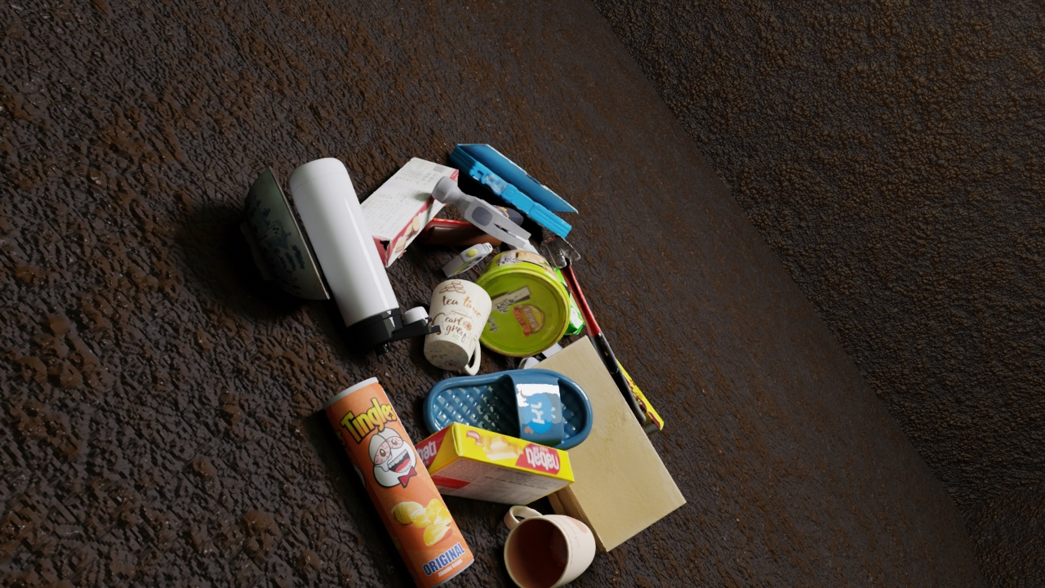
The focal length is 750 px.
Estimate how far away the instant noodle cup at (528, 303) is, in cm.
106.8
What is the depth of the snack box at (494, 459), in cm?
86.1
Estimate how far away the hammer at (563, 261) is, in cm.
114.8
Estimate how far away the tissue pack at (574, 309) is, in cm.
128.3
